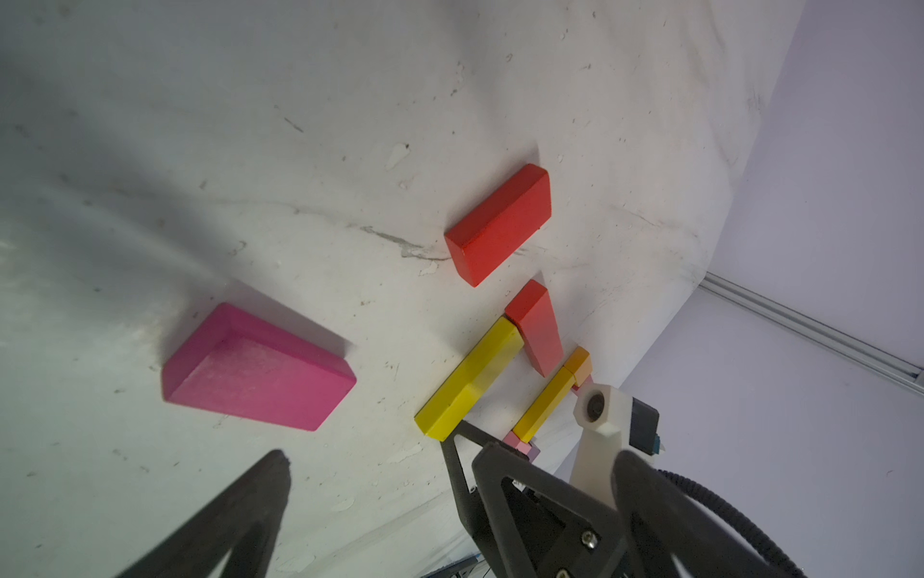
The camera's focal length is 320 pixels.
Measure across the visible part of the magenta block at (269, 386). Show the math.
Physical span ≈ 6.0 cm
Endpoints: (182, 344), (328, 415)
Span in the image = √((328 - 182)² + (415 - 344)²) = 162 px
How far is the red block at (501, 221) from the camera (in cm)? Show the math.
Physical span ≈ 3.1 cm
Endpoints: (483, 201), (522, 244)
Span in the image = √((522 - 483)² + (244 - 201)²) = 58 px
Distance = focal length · physical span / span in the image = 320 · 3.1 / 58 = 17.1 cm
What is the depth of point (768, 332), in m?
0.706
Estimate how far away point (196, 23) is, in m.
0.075
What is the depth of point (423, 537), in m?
0.348
